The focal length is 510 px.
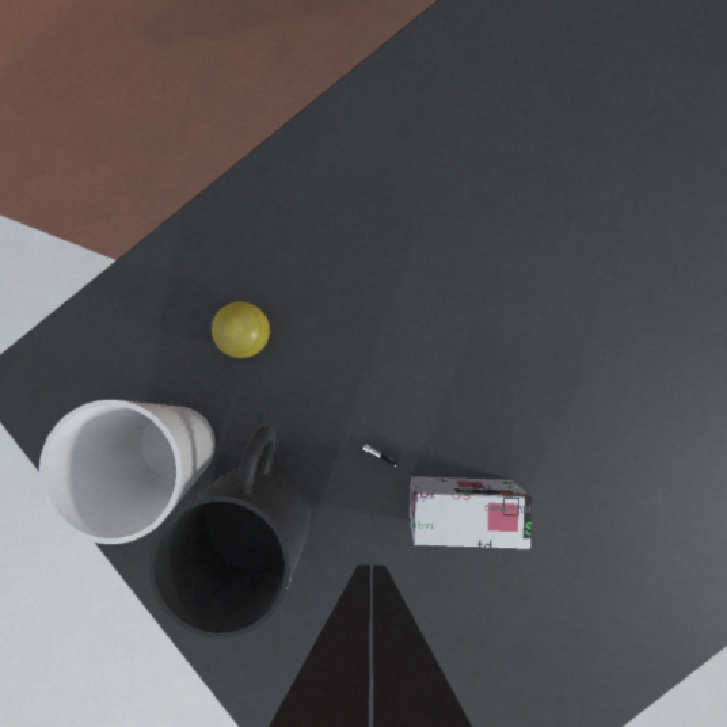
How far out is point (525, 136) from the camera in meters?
0.38

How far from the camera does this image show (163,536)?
0.964ft

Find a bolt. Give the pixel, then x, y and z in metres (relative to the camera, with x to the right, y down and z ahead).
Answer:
[379, 455], at (0.011, 0.067, 0.373)

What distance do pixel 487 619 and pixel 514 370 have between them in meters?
0.18

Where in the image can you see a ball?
(240,330)

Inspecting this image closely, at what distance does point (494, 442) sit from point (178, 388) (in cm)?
24.0

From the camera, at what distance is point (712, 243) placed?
1.220ft

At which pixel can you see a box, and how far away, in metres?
(469, 513), 0.328 metres

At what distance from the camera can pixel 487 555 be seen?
37.7 cm

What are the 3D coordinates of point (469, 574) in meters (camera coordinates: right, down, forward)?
(0.079, 0.157, 0.377)

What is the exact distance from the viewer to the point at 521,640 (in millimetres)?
376

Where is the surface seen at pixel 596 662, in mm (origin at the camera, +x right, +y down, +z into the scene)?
(172, 221, 375)

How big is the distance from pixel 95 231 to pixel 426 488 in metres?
0.75

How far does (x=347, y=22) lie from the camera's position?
811mm

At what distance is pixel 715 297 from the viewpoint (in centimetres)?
37.2

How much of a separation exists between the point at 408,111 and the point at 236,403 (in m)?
0.25

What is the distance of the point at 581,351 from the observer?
1.229 feet

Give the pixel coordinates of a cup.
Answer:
[122,467]
